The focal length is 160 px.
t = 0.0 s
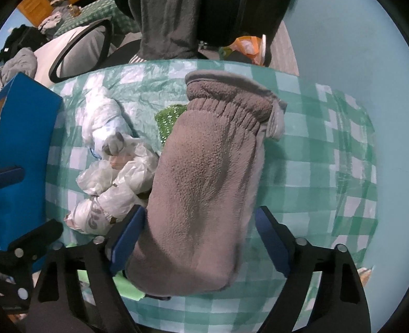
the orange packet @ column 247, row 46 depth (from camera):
55.7 centimetres.
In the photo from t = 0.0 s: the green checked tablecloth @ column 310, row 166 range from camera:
16.4 centimetres.
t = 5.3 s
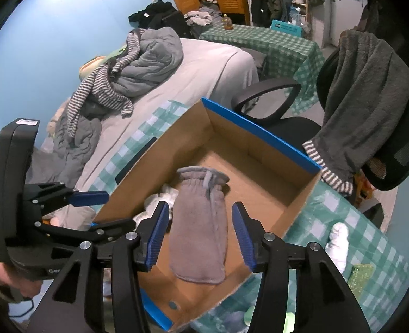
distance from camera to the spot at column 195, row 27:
134.3 centimetres.
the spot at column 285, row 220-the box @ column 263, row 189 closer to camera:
The spot at column 285, row 220.
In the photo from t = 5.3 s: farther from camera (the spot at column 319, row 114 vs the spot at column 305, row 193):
The spot at column 319, row 114.
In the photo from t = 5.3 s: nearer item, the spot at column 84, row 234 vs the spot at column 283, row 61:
The spot at column 84, row 234.
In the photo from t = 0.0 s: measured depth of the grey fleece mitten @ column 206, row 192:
10.9 centimetres.
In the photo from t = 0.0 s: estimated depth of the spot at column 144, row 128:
17.0 centimetres.
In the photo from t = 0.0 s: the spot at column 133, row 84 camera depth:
17.4 centimetres.
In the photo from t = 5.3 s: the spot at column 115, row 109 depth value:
90.4 centimetres.
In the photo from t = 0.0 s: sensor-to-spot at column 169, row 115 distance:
15.2 centimetres.
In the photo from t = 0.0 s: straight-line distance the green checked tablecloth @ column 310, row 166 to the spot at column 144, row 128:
20.1 centimetres.
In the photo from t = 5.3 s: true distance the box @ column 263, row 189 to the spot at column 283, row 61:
131.2 centimetres.
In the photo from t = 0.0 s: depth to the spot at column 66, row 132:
17.0 centimetres.
